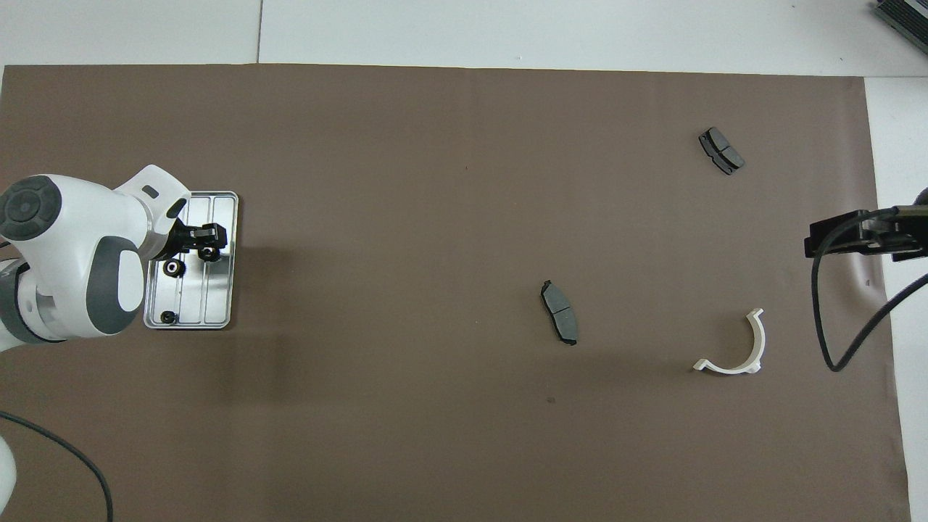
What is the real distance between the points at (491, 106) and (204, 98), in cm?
53.6
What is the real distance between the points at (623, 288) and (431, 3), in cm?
65.0
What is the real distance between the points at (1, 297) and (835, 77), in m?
1.310
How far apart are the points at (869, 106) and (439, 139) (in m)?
0.803
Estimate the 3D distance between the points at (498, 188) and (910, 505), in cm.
87.1
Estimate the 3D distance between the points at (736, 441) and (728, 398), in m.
0.073
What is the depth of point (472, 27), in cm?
94.7
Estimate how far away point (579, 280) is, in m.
0.885
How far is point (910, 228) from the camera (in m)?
0.414
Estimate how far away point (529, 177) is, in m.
0.900
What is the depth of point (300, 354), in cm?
85.5
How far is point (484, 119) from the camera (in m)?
0.922
